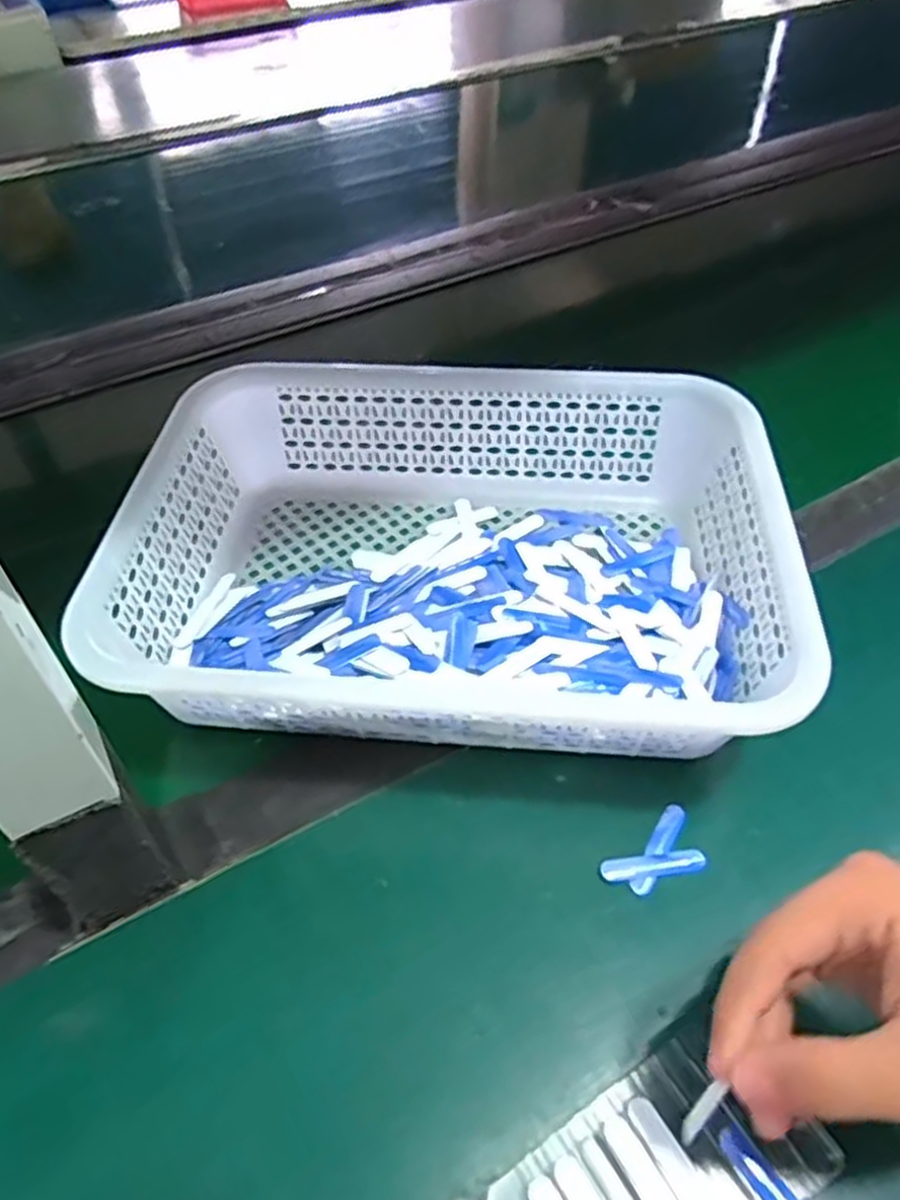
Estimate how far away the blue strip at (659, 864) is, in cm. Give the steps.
Opposite edges: (599, 872), (707, 859)
Real size: about 5.2 cm
Size in pixels = sqrt((707 - 599)^2 + (872 - 859)^2) = 109 px
Focal length: about 810 px
Depth = focal length * real size / size in pixels = 810 * 5.2 / 109 = 38.6 cm
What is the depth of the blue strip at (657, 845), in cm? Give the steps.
Opposite edges: (679, 806), (636, 895)
Real size: about 4.9 cm
Size in pixels = sqrt((679 - 636)^2 + (895 - 806)^2) = 99 px
Depth = focal length * real size / size in pixels = 810 * 4.9 / 99 = 40.1 cm
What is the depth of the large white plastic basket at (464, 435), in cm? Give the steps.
Opposite edges: (62, 613), (832, 656)
Real size: about 44.8 cm
Size in pixels = sqrt((832 - 62)^2 + (656 - 613)^2) = 771 px
Depth = focal length * real size / size in pixels = 810 * 44.8 / 771 = 47.1 cm
